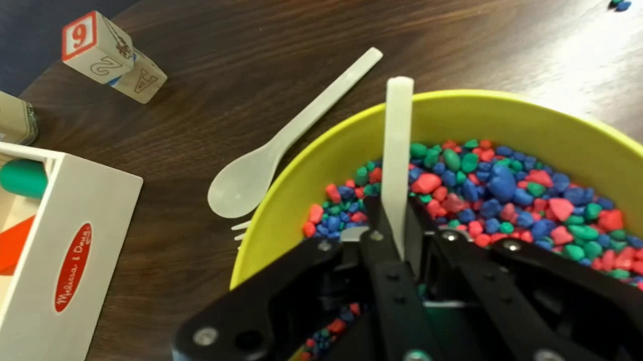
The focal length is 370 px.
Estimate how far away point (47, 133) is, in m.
0.319
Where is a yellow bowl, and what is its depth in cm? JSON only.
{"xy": [477, 115], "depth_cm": 17.3}
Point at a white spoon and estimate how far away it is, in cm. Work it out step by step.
Location: (397, 140)
Edge pixels: (381, 166), (408, 168)
Apparent span = √((408 − 381)² + (168 − 166)²) = 27 px
True span ≈ 1.1 cm
Distance from the camera = focal length × true span ÷ apparent span = 370 × 1.1 ÷ 27 = 15.1 cm
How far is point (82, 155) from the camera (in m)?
0.299
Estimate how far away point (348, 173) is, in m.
0.215
